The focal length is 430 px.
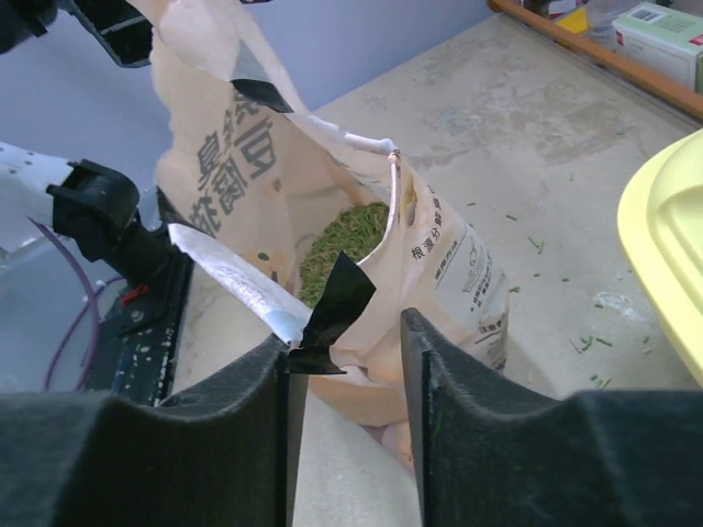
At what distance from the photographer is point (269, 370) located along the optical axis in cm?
9.0

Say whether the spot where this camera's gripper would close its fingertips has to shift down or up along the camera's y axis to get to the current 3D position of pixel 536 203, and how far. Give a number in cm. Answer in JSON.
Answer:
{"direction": "up", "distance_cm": 7.2}

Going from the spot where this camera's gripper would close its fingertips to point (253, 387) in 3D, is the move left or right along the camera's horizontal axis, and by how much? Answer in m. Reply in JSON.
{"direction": "left", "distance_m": 0.019}

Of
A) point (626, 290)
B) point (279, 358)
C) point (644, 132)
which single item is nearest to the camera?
point (279, 358)

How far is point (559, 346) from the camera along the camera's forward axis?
0.278m

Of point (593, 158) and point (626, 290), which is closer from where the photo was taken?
point (626, 290)

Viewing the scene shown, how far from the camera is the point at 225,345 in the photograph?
1.383ft

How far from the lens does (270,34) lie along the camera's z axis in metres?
0.648

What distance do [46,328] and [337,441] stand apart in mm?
514

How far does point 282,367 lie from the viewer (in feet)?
0.318

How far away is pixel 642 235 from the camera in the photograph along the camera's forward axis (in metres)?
0.202

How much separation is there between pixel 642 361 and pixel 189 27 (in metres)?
0.278

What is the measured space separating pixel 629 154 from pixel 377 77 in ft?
1.440

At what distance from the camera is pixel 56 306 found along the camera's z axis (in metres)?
0.626

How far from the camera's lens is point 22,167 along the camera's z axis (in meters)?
0.439

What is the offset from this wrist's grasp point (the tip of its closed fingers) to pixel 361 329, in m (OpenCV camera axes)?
(0.002, 0.006, 0.004)

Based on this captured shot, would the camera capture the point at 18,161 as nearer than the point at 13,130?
Yes

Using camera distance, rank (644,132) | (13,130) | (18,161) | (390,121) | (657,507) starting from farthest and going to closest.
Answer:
1. (13,130)
2. (390,121)
3. (18,161)
4. (644,132)
5. (657,507)

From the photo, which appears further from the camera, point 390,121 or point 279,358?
point 390,121

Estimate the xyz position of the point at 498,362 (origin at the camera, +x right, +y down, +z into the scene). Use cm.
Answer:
(8.5, 5.7, 26.2)

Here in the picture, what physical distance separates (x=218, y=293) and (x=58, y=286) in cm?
36.7

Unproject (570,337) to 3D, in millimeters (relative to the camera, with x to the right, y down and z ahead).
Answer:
(137, 44, 278)

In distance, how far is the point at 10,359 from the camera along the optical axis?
1.911ft

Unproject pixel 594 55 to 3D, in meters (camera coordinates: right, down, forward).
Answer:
(0.231, -0.209, 0.417)

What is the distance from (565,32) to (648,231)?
1.236ft

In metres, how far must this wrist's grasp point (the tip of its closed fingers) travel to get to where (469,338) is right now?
0.083

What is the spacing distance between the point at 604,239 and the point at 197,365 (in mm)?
373
